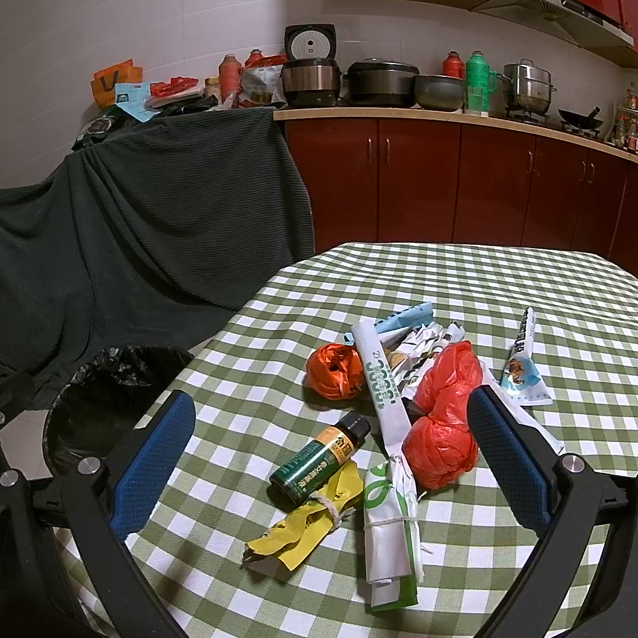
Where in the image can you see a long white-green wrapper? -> (383, 398)
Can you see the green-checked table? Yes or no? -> Yes.
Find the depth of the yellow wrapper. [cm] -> About 15cm.
